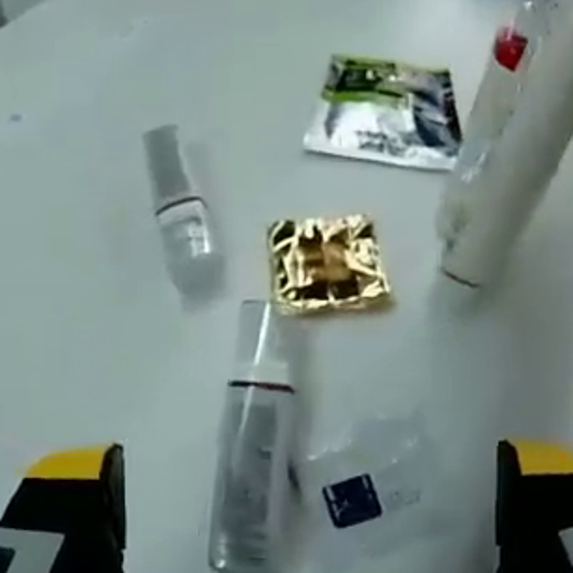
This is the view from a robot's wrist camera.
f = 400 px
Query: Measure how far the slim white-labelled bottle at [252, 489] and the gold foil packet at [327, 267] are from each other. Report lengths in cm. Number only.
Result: 12.3
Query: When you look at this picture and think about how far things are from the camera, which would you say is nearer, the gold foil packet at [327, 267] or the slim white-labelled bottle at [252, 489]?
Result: slim white-labelled bottle
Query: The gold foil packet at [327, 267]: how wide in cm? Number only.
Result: 6.2
